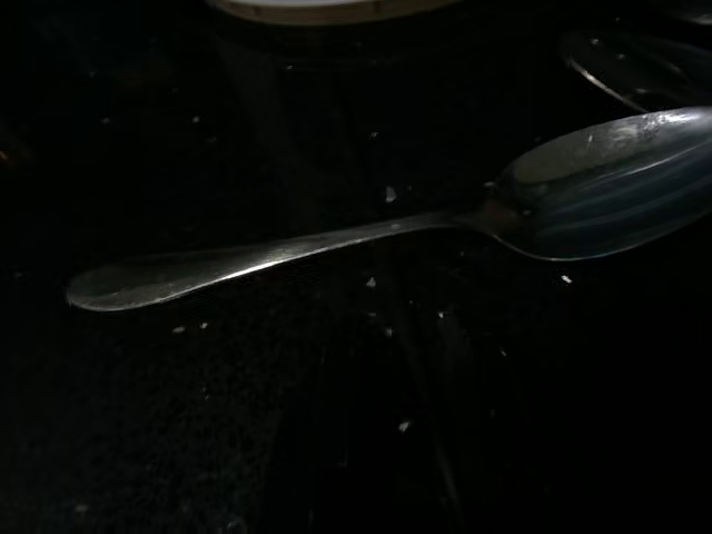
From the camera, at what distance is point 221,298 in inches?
4.69

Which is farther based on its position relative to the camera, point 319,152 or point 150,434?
point 319,152

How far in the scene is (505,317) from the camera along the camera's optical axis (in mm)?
106

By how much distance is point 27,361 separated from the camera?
0.119 m

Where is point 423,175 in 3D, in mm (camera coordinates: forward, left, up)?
(133, -19, 26)

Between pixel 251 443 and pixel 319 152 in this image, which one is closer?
pixel 251 443

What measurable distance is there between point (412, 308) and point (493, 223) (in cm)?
3.1

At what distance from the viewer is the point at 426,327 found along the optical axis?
0.344ft

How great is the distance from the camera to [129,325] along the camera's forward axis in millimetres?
120

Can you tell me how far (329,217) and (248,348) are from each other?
4.3 cm

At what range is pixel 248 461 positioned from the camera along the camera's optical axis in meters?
0.096

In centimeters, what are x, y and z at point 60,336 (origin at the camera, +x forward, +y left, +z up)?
(12.1, 8.1, -2.0)

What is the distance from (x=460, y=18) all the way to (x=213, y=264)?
0.148m

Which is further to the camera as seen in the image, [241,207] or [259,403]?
[241,207]

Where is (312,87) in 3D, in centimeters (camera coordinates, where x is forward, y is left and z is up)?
(16.7, 1.8, 6.4)

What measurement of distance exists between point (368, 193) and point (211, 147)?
0.062 metres

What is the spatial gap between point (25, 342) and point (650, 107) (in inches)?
7.31

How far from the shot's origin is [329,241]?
0.399 ft

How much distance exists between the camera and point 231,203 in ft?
0.453

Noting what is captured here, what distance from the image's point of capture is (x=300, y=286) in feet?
0.386

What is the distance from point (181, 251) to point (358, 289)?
0.174 feet
